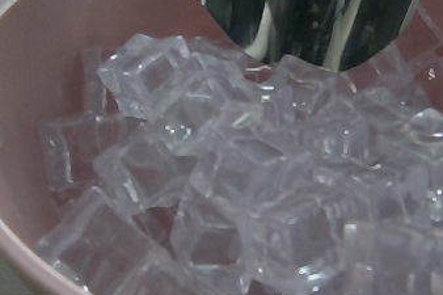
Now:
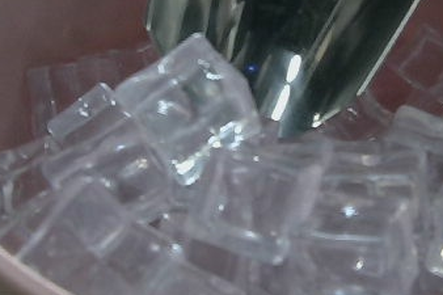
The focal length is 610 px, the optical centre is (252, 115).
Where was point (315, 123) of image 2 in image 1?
moved
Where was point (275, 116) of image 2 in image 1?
moved
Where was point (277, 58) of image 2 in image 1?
moved
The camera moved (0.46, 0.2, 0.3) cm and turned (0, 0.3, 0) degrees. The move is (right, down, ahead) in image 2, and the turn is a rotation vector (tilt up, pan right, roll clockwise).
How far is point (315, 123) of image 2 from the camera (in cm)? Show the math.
Match in image 1: it moved, so can't triangulate
Depth by eye ≈ 18.4 cm
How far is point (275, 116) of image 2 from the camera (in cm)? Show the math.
Match in image 1: it moved, so can't triangulate
Depth by eye ≈ 18.0 cm
